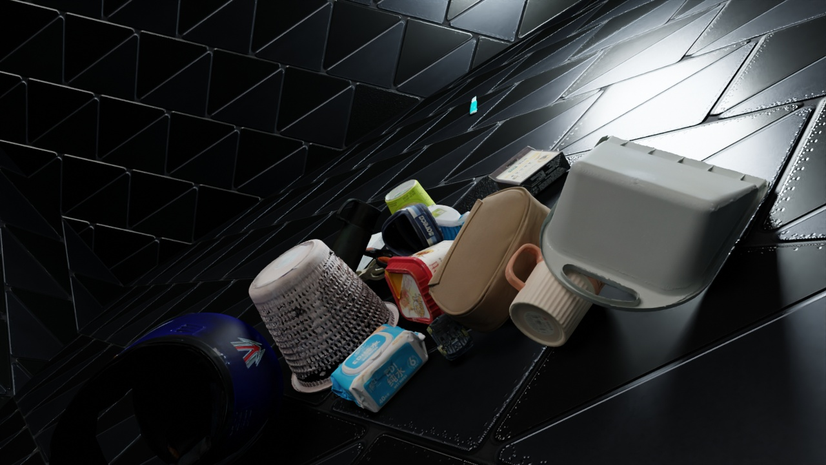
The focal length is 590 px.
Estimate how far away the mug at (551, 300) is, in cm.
73.8
